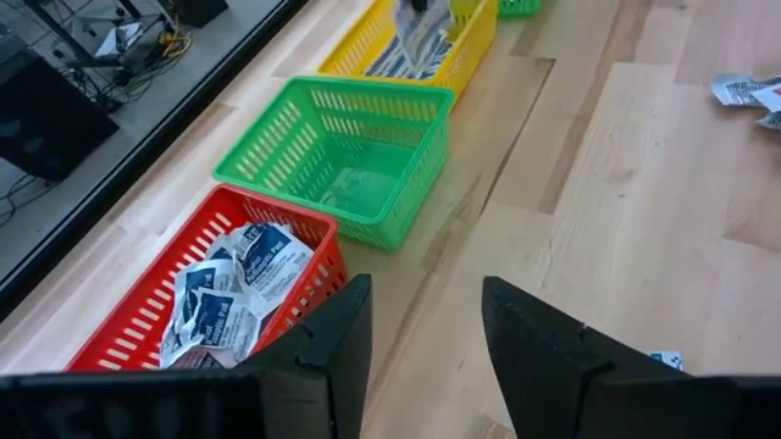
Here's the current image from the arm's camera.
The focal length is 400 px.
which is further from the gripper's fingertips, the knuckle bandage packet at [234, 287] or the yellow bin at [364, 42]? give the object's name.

the yellow bin

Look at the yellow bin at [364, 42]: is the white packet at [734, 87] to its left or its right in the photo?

right

